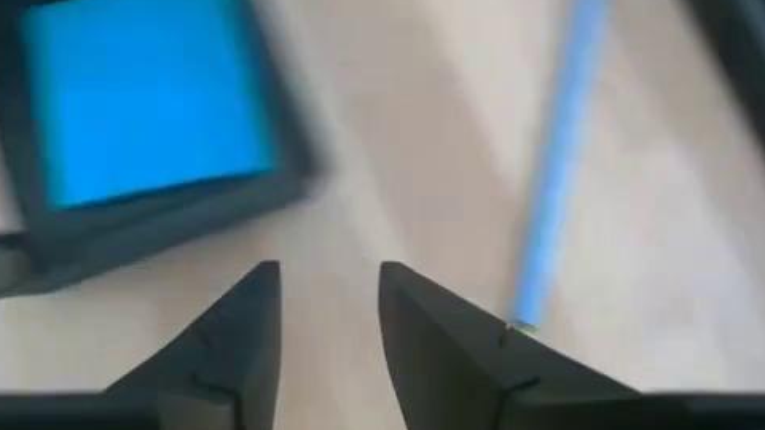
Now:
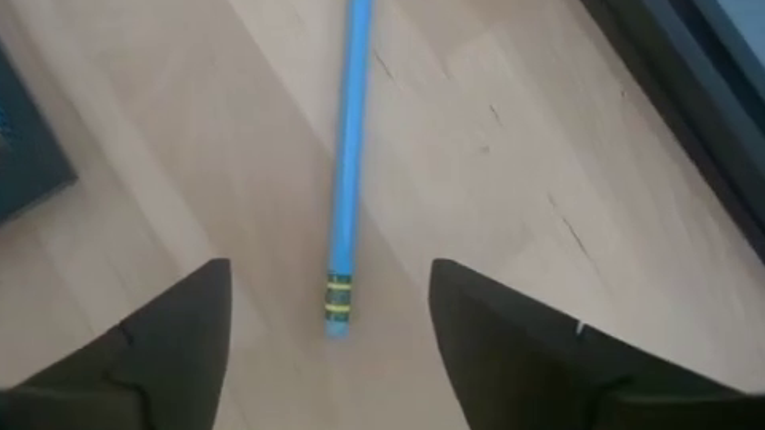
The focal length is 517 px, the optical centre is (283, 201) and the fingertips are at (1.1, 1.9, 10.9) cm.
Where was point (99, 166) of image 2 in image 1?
[331, 187]
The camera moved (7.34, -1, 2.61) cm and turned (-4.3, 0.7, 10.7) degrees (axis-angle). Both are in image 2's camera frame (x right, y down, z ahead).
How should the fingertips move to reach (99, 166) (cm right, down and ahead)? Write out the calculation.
Same point in image 1: (331, 187)
Lens distortion: small
With the camera's turn undone = (331, 187) rotated by (4.3, -0.7, -10.7) degrees = (318, 140)
Disparity in x = 318 - 99 = 219 px
Pixels from centre = 318 - 283 = 35 px
Depth = (focal length * move right - pixels from centre * move ahead) / disparity = (517 * 7.34 - 35 * 2.61) / 219 = (3794.78 - 91.35) / 219 = 3703.43 / 219 = 16.9 cm
Right of the camera = (x - centre x) * depth / focal length = (99 - 283) * 16.9 / 517 = -6.0 cm
Down from the camera = (y - centre y) * depth / focal length = (166 - 201) * 16.9 / 517 = -1.1 cm
From the fingertips = (right, down, depth) - fingertips = (-6.0, -1.1, 16.9) - (1.1, 1.9, 10.9) = (-7.1, -3.0, 6.0) cm
Would closing now pinch that exact spot? no
